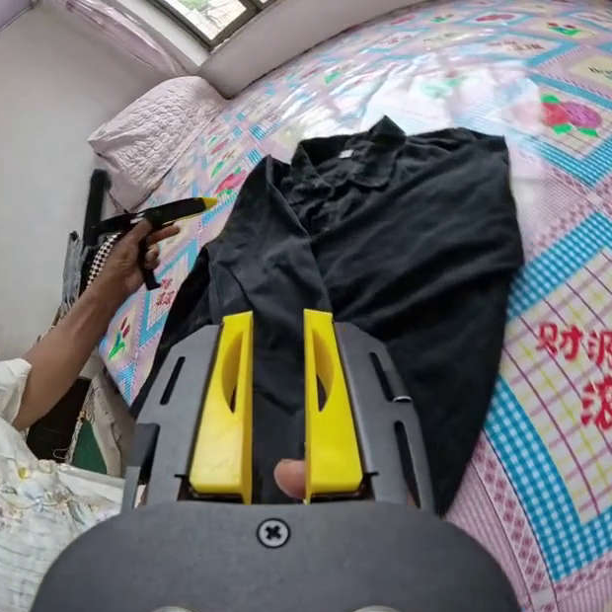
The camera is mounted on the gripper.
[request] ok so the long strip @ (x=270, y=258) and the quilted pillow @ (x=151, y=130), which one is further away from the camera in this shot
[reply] Looks like the quilted pillow.
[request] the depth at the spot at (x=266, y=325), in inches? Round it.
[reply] The depth is 15 inches.
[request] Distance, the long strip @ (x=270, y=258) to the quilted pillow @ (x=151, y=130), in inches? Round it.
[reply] approx 78 inches
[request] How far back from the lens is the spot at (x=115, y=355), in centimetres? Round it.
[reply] 77 centimetres, roughly.
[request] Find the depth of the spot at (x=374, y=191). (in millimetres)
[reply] Maybe 410 millimetres.
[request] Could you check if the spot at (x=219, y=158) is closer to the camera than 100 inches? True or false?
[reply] true
